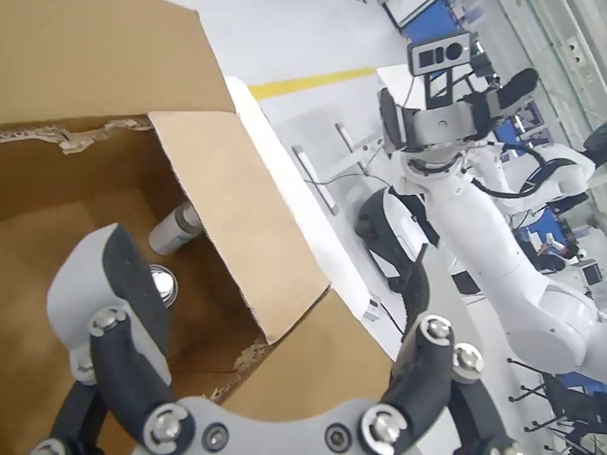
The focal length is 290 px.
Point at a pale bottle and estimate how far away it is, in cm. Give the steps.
Pixel: (173, 228)
Edge pixels: (165, 217), (183, 244)
Size in the image = √((183 − 165)² + (244 − 217)²) = 32 px
Actual size ≈ 3.8 cm
Distance = focal length × actual size ÷ size in the image = 290 × 3.8 ÷ 32 = 34.4 cm
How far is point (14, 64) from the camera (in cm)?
18.3
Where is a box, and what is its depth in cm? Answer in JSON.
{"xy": [32, 61], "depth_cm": 19.2}
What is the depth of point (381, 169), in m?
2.636
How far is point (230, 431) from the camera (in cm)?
6.0
